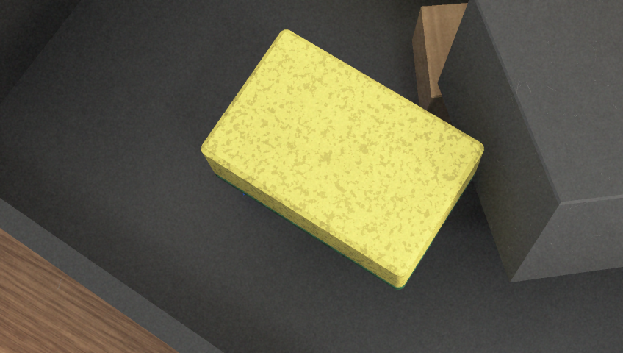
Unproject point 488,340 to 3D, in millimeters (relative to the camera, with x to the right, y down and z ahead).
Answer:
(83, 77, 469)

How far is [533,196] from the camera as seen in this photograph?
1.193ft

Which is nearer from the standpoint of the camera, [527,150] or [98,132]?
[527,150]

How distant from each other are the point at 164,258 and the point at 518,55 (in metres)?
0.197

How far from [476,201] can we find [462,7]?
0.306ft

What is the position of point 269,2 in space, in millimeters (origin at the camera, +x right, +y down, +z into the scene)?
(-21, -88, 508)

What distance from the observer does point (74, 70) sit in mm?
499

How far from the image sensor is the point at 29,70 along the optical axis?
1.638ft

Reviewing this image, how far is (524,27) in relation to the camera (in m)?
0.390

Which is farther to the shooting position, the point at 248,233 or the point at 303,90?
the point at 248,233

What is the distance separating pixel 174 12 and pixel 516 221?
219 mm

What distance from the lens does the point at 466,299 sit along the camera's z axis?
1.552 feet

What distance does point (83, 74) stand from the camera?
0.499 meters

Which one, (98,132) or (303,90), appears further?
(98,132)

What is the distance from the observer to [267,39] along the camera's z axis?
0.503 metres

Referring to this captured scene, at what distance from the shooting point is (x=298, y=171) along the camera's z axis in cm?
37.9

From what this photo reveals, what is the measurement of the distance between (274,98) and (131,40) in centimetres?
14.3
